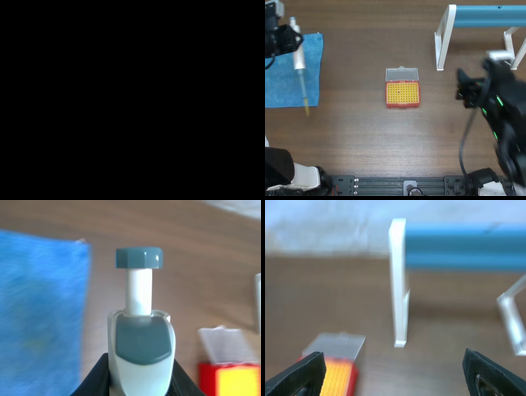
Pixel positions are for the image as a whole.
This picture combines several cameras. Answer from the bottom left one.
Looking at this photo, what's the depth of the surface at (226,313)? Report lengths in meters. 0.447 m
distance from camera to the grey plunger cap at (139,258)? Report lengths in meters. 0.069 m
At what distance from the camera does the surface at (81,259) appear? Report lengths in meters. 0.347 m
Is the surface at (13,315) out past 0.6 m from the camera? No
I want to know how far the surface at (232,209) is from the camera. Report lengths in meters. 0.493 m
